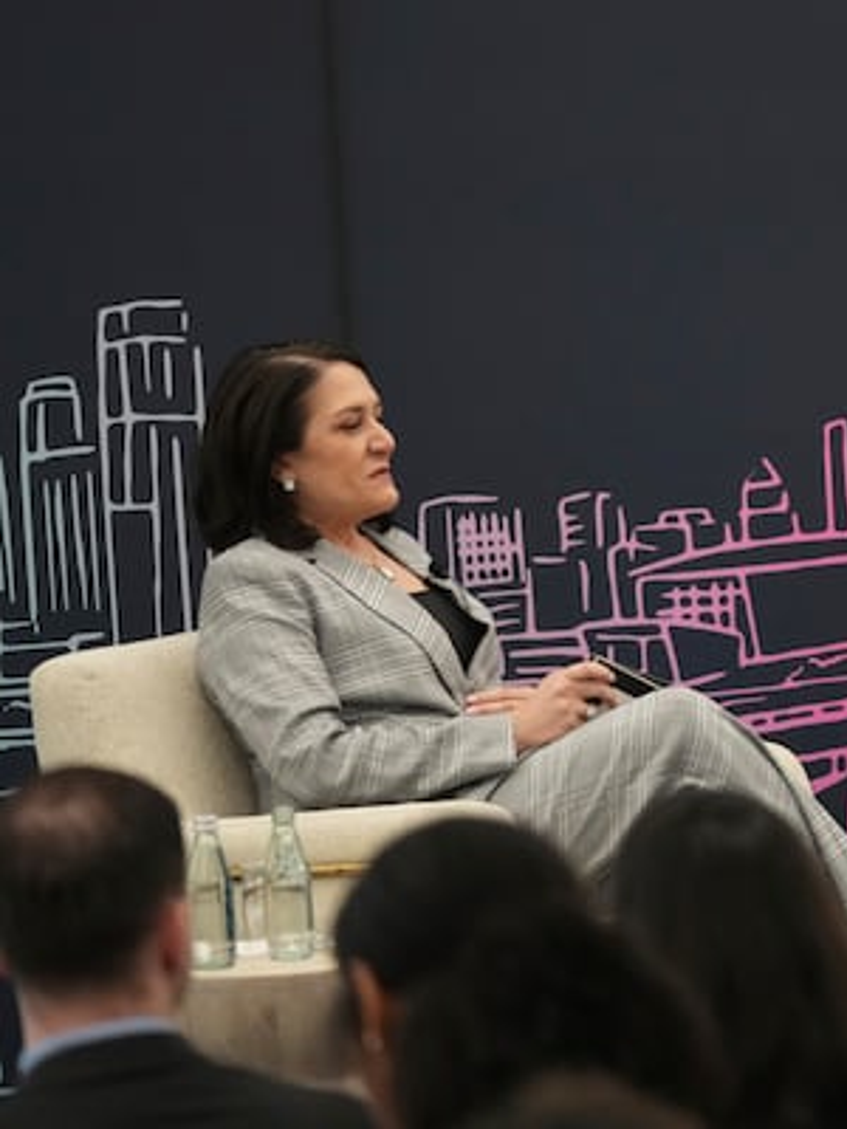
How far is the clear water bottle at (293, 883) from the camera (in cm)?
713.7
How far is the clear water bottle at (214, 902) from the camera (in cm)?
702.3
